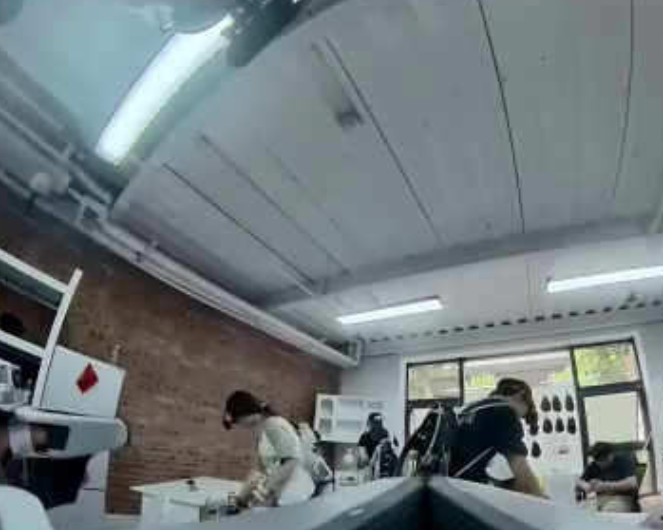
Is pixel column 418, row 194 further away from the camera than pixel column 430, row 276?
nope
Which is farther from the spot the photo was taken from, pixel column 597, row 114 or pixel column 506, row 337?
pixel column 506, row 337
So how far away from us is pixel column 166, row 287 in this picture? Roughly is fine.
~3.2 m
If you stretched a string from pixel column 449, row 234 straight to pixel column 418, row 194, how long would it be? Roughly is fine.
~0.5 m
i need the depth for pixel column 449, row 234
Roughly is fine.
~2.4 m
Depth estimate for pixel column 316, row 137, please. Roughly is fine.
~2.0 m
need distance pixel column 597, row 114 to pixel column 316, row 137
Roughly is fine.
~1.8 m
